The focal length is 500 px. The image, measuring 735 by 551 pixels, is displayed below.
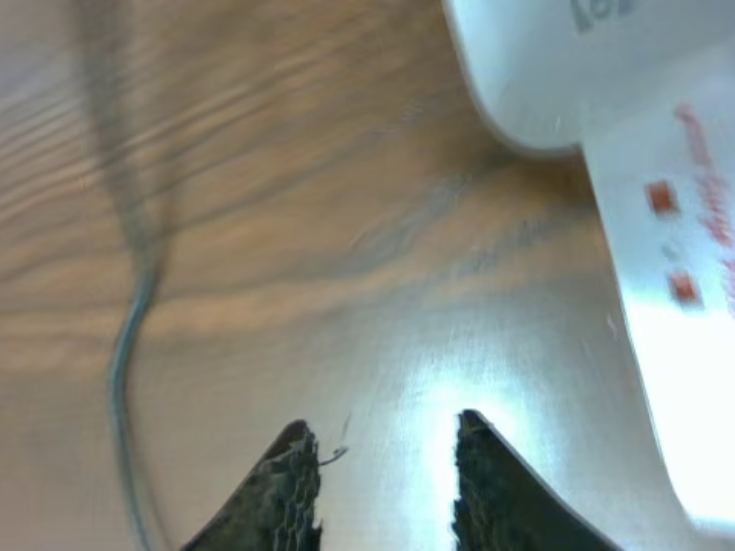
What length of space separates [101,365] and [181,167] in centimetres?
11.0

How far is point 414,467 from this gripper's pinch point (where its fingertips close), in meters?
0.10

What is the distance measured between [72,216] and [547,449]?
22.0 centimetres

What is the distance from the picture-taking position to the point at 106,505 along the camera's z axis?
10.21 inches

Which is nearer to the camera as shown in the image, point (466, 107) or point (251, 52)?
point (466, 107)

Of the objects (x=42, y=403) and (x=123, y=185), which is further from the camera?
(x=42, y=403)

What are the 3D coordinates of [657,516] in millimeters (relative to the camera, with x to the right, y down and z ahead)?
(92, 77, 156)

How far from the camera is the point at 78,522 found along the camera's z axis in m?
0.27

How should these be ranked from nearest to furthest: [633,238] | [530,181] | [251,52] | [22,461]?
[633,238]
[530,181]
[251,52]
[22,461]

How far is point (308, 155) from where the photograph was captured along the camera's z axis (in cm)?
17.5

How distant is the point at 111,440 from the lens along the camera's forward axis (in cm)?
24.7

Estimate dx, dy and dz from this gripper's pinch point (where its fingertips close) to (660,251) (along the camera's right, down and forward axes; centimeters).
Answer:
(7.0, -4.0, 2.3)

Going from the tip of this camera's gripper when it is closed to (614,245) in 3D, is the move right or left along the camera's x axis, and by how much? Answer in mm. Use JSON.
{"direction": "right", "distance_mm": 61}

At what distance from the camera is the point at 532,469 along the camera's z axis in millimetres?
169

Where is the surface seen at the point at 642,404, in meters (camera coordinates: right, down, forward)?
(0.084, 0.040, 0.151)

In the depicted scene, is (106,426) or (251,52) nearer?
(251,52)

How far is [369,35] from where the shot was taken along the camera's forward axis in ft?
0.52

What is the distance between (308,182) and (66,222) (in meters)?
0.13

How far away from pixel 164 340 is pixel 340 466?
3.72 inches

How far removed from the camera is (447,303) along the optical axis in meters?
0.17

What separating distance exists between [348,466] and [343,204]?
0.337ft

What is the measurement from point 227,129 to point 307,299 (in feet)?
0.23

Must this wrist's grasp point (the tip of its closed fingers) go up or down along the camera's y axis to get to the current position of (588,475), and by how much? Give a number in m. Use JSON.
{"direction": "down", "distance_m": 0.031}

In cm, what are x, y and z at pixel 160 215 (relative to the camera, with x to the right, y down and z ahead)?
(-8.6, -2.5, 20.5)

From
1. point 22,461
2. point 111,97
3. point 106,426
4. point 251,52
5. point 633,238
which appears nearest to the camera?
point 633,238

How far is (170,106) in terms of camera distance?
19.2 cm

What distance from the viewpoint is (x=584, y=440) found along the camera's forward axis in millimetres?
160
